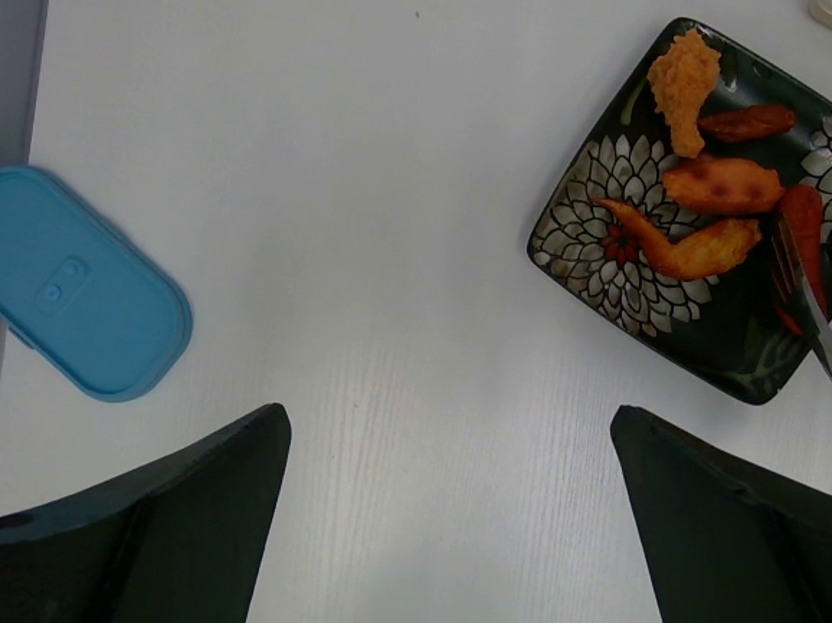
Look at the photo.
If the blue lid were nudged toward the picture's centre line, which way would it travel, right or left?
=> right
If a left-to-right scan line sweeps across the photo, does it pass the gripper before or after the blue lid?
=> after
